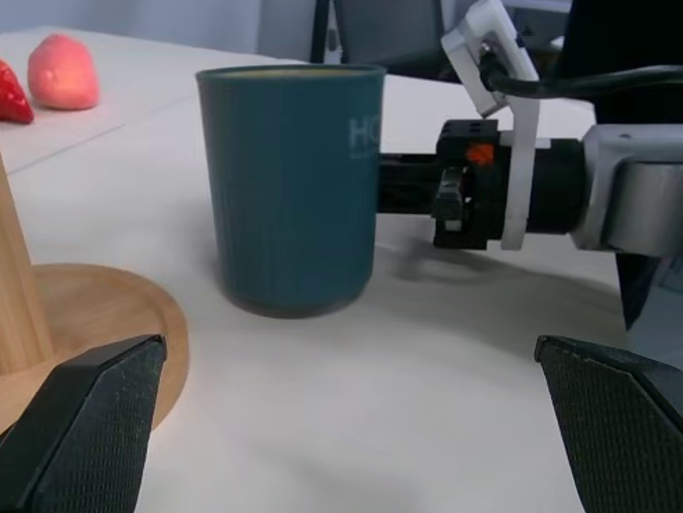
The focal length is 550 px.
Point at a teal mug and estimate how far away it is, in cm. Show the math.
Location: (292, 189)
Edge pixels: (210, 190), (376, 190)
Size in pixels = 376 - 210 = 166 px
Actual size ≈ 7.3 cm
Depth = focal length · actual size / size in pixels = 550 · 7.3 / 166 = 24.2 cm
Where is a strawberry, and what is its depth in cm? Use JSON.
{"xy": [2, 88], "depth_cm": 44.8}
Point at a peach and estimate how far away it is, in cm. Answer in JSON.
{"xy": [64, 74], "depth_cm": 48.6}
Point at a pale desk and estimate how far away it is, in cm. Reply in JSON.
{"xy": [414, 453], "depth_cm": 19.3}
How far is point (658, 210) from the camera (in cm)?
24.2
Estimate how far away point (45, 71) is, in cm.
48.4
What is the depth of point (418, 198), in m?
0.278
